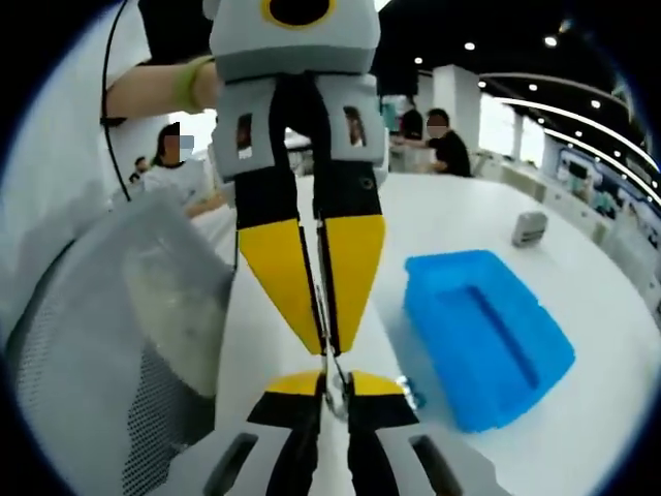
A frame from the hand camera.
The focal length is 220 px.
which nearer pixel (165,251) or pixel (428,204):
pixel (165,251)
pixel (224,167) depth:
3 inches
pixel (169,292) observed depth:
7 inches
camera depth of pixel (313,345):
3 inches
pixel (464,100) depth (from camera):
90 inches
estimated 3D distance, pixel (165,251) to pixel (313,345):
9 inches
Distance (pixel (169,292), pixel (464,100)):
161 inches
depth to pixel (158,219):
7 inches
